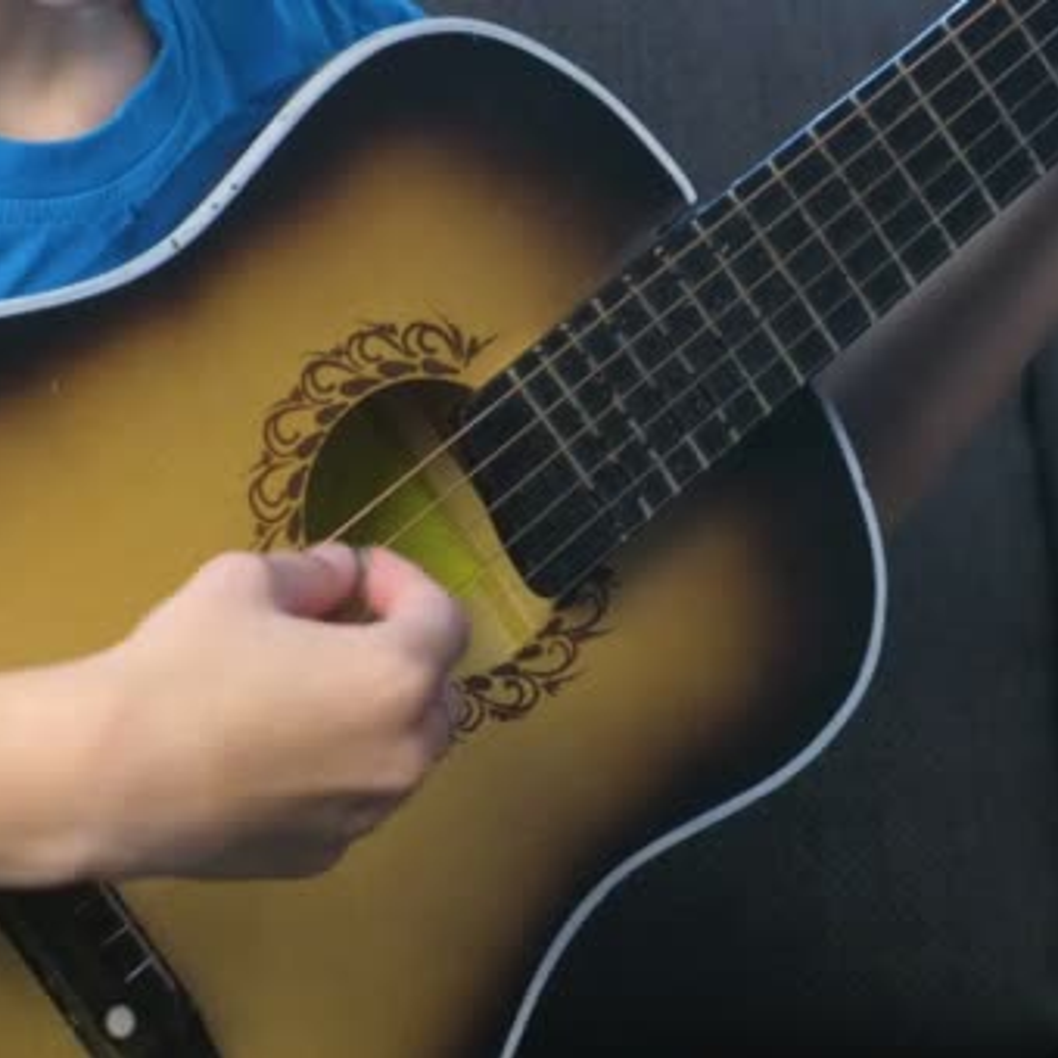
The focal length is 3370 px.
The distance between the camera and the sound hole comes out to 982 mm.
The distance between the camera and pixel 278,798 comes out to 859 mm.
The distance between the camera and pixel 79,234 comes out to 961 mm.
